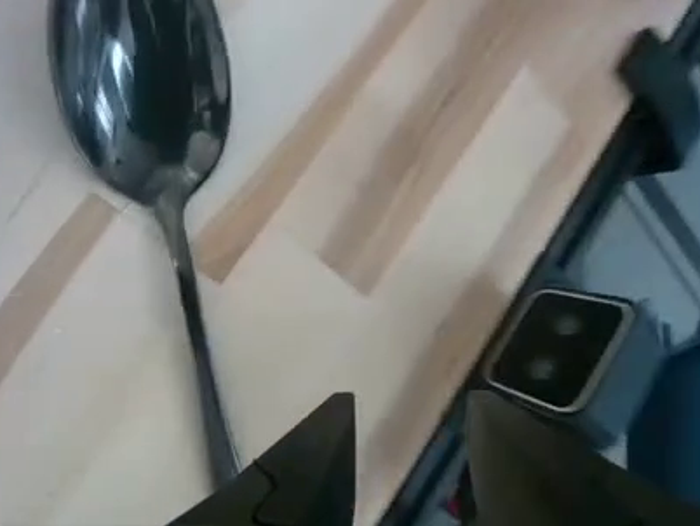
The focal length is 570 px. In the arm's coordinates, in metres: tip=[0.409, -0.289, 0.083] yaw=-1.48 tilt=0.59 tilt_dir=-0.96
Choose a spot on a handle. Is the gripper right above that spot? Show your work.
Handle: pixel (218, 436)
Where the gripper would land: (270, 363)
Error right in the image: about -0.017 m
Error up in the image: about -0.022 m
Image right, in the arm's axes = (cos(yaw), sin(yaw)) = (cos(-1.48), sin(-1.48)) = (0.091, -0.996)
Image up, in the arm's axes = (-sin(yaw), cos(yaw)) = (0.996, 0.091)
Move = error right * image right + error up * image up = -0.017 * (0.091, -0.996) + (-0.022) * (0.996, 0.091) = (-0.023, 0.015) m
Goal = tip + move = (0.409, -0.289) + (-0.023, 0.015) = (0.386, -0.274) m
Length of the move = sqrt((-0.023)^2 + 0.015^2) = 0.027 m
Lined up (within 0.02 m)? 0.027 >= 0.02, so no
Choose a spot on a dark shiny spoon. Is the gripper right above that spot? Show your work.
Dark shiny spoon: pixel (138, 49)
Where the gripper would land: (270, 363)
Error right in the image: about -0.041 m
Error up in the image: about 0.082 m
Image right, in the arm's axes = (cos(yaw), sin(yaw)) = (cos(-1.48), sin(-1.48)) = (0.091, -0.996)
Image up, in the arm's axes = (-sin(yaw), cos(yaw)) = (0.996, 0.091)
Move = error right * image right + error up * image up = -0.041 * (0.091, -0.996) + 0.082 * (0.996, 0.091) = (0.078, 0.048) m
Goal = tip + move = (0.409, -0.289) + (0.078, 0.048) = (0.487, -0.241) m
Length of the move = sqrt(0.078^2 + 0.048^2) = 0.092 m
Lined up (within 0.02 m)? 0.092 >= 0.02, so no
